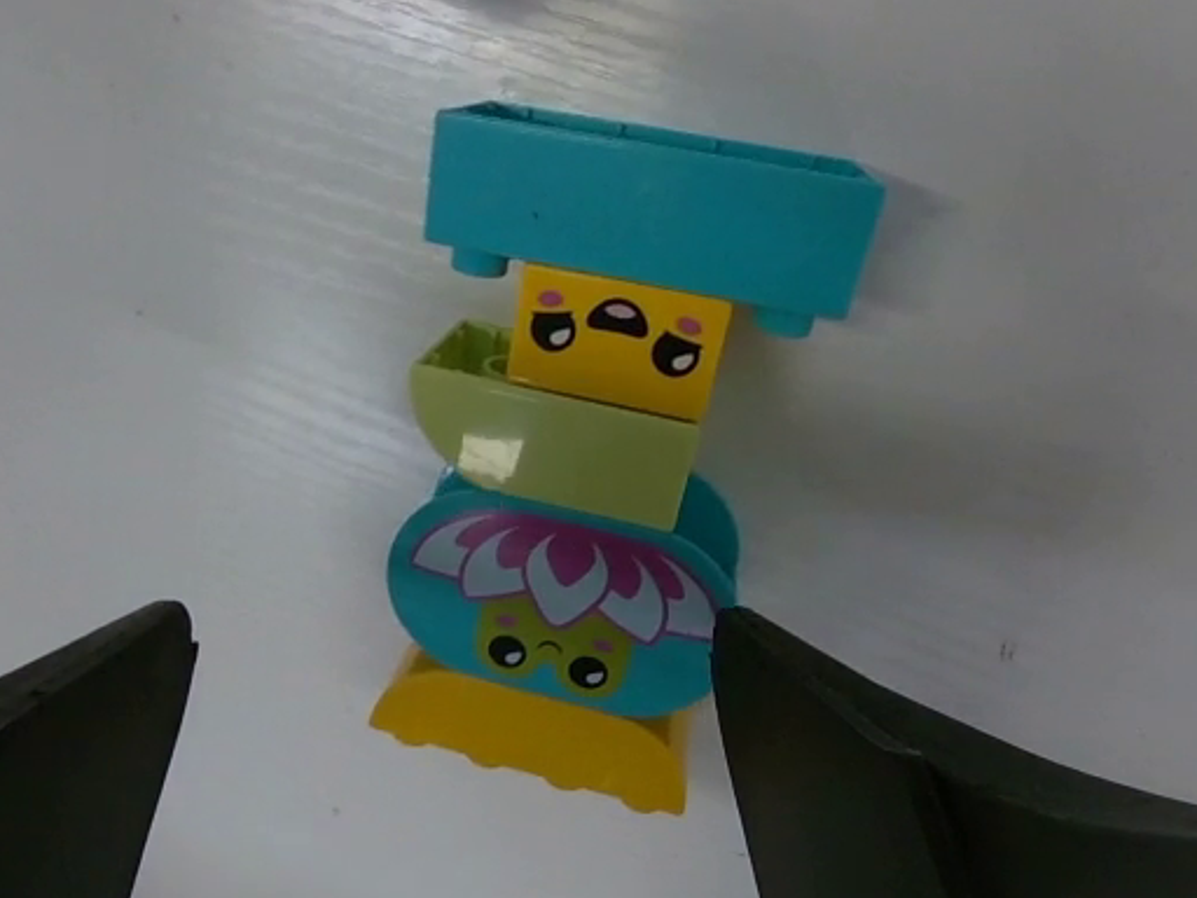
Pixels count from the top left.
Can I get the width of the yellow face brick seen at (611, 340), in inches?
0.7 in
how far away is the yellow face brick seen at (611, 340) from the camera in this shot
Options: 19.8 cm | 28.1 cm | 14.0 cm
14.0 cm
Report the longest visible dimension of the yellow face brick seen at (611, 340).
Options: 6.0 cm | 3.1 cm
3.1 cm
